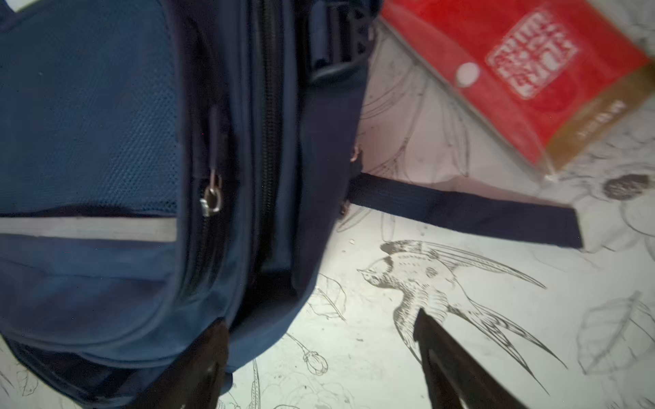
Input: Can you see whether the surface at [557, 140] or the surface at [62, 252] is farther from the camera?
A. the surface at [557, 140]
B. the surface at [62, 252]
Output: A. the surface at [557, 140]
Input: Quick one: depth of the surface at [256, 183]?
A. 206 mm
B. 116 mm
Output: B. 116 mm
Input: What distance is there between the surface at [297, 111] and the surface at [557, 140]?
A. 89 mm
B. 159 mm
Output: B. 159 mm
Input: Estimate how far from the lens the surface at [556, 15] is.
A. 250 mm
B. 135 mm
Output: B. 135 mm
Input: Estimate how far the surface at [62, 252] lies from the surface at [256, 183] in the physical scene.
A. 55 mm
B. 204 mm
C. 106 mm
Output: C. 106 mm
